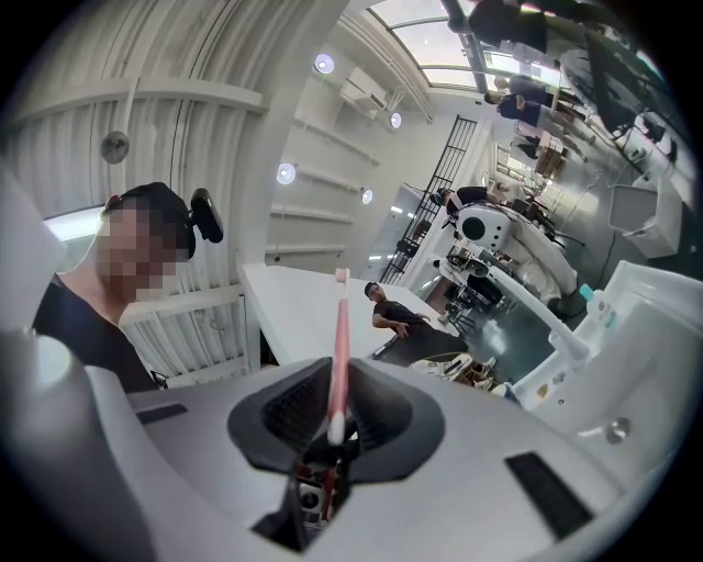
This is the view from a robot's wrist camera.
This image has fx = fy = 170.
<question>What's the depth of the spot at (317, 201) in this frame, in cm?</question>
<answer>Depth: 581.8 cm.</answer>
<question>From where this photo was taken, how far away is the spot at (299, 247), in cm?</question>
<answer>I'd say 643.2 cm.</answer>
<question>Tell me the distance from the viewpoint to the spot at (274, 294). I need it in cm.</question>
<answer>I'd estimate 129.9 cm.</answer>
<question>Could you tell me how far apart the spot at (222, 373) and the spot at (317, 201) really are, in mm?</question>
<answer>They're about 5894 mm apart.</answer>
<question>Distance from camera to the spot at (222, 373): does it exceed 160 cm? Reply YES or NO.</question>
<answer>YES</answer>
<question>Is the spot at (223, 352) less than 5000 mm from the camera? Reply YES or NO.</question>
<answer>YES</answer>
